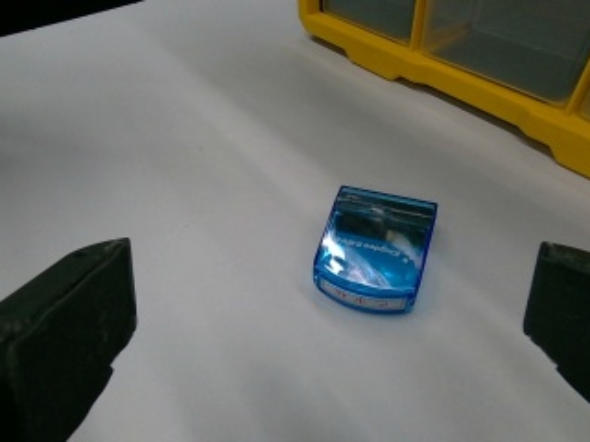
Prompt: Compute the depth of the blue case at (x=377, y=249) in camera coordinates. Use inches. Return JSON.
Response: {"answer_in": 7.1}

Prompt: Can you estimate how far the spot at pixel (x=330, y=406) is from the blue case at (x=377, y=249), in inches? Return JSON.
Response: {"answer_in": 2.7}

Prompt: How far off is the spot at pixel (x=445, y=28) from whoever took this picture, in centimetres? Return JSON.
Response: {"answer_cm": 27.4}

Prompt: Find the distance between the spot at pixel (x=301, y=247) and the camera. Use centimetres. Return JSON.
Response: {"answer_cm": 21.1}

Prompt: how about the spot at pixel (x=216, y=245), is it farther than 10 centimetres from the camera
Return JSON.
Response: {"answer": true}

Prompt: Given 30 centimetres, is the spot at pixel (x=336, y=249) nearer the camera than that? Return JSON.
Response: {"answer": true}

